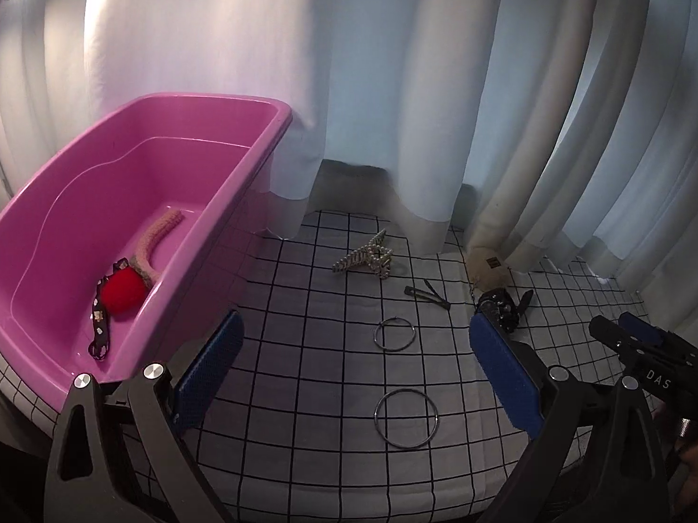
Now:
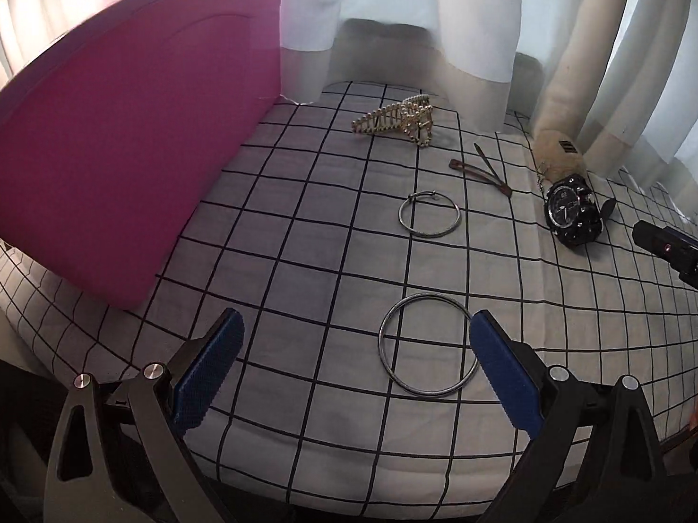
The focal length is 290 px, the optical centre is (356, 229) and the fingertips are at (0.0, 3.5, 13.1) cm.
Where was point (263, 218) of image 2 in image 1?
[279, 347]
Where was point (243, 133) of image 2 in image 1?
[245, 270]
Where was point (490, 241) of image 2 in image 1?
[437, 346]
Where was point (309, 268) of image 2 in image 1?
[322, 382]
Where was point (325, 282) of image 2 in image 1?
[335, 390]
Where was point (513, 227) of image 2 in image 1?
[452, 333]
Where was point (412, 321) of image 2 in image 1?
[393, 407]
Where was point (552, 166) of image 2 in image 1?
[481, 279]
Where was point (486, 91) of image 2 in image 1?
[432, 227]
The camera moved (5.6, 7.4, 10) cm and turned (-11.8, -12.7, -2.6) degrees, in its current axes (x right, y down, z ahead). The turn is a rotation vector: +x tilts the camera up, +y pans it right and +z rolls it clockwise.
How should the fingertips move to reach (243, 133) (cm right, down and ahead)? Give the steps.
In image 1: (245, 270)
Lens distortion: too large to triangulate
Estimated depth ≈ 27.0 cm
Right of the camera ≈ -11.6 cm
Down from the camera ≈ -9.8 cm
Offset = (right, down, depth) - fingertips = (-11.6, -9.8, 27.0) - (0.0, 3.5, 13.1) = (-11.6, -13.3, 13.9) cm
Between the fingers? no
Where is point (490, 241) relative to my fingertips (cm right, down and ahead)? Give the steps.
In image 1: (437, 346)
Lens distortion: too large to triangulate
Estimated depth ≈ 22.4 cm
Right of the camera ≈ 11.2 cm
Down from the camera ≈ 1.0 cm
Offset = (right, down, depth) - fingertips = (11.2, 1.0, 22.4) - (0.0, 3.5, 13.1) = (11.2, -2.5, 9.3) cm
Between the fingers? no
